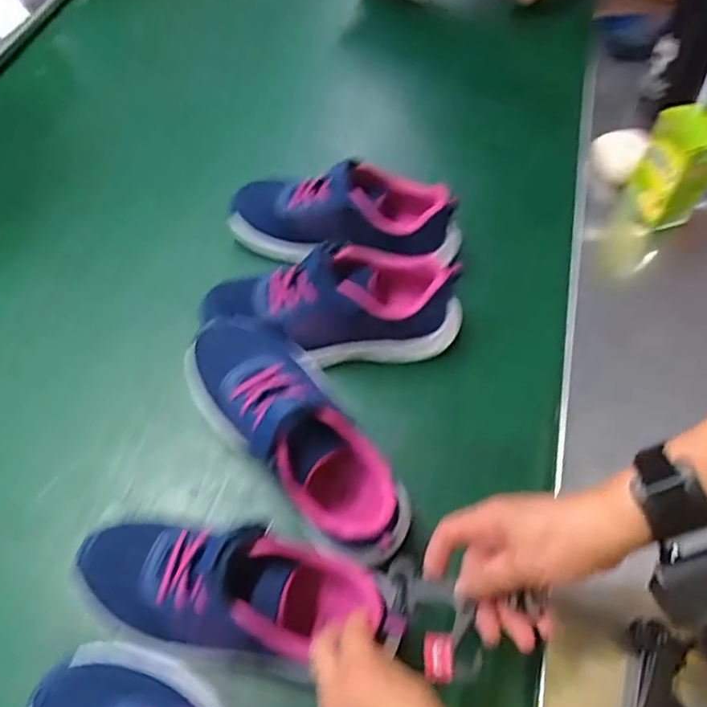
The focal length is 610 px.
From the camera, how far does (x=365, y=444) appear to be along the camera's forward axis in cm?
45.5

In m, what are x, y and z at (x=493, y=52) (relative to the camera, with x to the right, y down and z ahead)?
(0.198, -0.424, 0.853)

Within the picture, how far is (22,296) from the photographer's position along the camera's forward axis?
0.699 metres

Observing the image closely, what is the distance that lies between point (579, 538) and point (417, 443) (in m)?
0.209

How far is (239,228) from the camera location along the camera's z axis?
649 millimetres

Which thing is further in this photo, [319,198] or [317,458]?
[319,198]

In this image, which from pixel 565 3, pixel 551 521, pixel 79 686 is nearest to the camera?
pixel 551 521

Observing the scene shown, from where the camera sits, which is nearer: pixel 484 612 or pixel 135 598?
pixel 484 612

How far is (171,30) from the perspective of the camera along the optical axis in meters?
1.104

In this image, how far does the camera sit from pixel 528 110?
2.744 ft

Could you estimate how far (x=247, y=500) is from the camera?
0.510 metres

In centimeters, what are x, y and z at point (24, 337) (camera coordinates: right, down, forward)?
(-36.0, -1.7, 66.8)

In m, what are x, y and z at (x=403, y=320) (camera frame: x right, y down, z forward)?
(0.046, -0.030, 0.554)

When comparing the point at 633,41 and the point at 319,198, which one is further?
the point at 633,41

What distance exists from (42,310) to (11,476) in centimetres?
18.6

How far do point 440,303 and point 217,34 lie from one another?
0.766 metres

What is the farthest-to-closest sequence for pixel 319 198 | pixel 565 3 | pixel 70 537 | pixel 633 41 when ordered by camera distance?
pixel 565 3, pixel 633 41, pixel 70 537, pixel 319 198

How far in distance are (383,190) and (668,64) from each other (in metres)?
0.369

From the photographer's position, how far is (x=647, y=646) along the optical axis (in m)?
0.418

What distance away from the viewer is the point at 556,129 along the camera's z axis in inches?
32.86

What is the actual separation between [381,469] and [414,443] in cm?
9.9

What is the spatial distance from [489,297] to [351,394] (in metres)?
0.230

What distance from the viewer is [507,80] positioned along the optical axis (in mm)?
841
